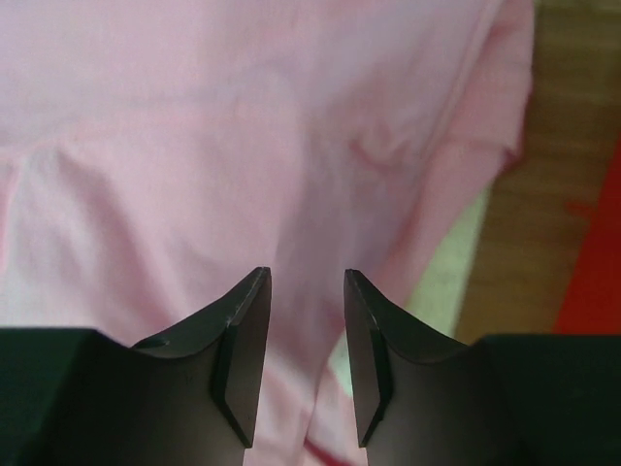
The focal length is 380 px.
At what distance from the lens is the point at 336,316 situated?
0.17 metres

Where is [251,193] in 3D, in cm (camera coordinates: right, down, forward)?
(-2.6, -1.7, 16.5)

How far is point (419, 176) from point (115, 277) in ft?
0.50

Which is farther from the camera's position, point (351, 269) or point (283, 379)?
point (283, 379)

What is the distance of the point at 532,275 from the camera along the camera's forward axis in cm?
14.7

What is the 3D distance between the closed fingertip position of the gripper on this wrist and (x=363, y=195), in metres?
0.04

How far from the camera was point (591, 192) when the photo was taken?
0.449ft

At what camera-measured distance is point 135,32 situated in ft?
0.52

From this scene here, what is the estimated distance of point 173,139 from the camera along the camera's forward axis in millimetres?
166

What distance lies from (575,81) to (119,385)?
15.9 cm

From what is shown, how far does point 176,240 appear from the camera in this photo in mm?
178

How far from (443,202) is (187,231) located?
0.11m

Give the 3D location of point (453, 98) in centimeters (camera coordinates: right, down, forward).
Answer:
(5.2, -4.9, 14.0)

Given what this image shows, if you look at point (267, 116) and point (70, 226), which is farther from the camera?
point (70, 226)

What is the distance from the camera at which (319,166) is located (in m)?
0.16

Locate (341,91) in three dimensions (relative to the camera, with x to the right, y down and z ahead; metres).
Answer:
(0.011, -0.055, 0.148)

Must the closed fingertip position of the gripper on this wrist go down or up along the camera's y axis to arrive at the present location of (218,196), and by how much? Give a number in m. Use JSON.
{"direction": "up", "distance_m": 0.034}

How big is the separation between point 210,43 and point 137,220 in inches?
3.41

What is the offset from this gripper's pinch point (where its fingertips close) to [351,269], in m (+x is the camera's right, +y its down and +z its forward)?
(0.019, -0.003, 0.003)

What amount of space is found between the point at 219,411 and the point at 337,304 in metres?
0.10

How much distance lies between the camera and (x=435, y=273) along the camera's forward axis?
0.16 meters

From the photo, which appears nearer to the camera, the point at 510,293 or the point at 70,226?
the point at 510,293

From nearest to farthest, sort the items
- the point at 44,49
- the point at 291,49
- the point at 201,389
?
the point at 201,389 < the point at 291,49 < the point at 44,49

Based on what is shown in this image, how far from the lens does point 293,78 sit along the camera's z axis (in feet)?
0.49

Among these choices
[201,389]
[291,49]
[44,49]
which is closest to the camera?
[201,389]

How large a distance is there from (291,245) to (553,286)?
0.11m

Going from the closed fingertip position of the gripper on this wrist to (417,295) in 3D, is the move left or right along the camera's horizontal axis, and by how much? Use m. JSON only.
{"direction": "right", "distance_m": 0.047}
